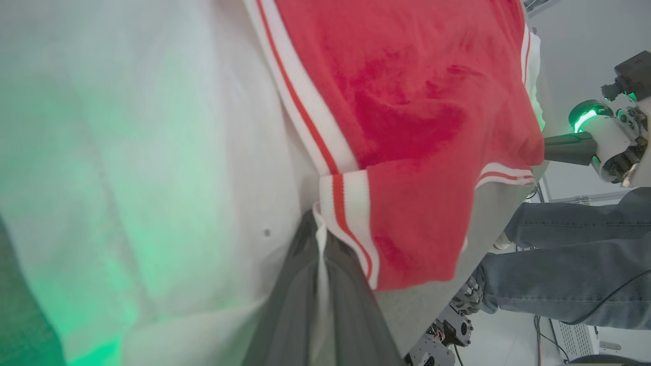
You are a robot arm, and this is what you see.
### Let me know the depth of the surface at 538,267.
Approximately 0.605 m.

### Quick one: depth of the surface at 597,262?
Approximately 0.532 m.

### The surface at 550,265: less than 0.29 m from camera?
no

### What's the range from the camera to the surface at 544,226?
Approximately 0.788 m.

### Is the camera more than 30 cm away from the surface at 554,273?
yes

